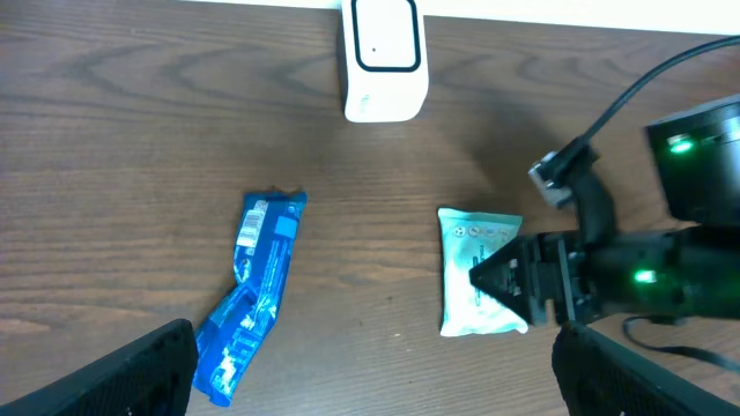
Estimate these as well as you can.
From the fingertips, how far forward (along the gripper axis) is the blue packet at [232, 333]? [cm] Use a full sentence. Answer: Only counting the approach direction, the blue packet at [232, 333] is forward of the fingertip plane by 15.8 centimeters.
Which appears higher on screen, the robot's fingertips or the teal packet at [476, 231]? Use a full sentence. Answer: The teal packet at [476, 231] is higher in the 2D image.
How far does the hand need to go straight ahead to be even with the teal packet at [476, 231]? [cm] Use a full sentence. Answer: In the gripper's forward direction, the gap from the tips to the teal packet at [476, 231] measures 27.7 centimeters.
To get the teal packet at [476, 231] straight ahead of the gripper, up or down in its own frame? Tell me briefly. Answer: Move down.
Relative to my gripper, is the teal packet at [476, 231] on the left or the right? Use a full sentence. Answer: Horizontally, the teal packet at [476, 231] is offset from the gripper to the right.
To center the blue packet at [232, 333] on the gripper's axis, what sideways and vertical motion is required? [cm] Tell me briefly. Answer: Move 11.4 centimeters to the left and 15.3 centimeters down.
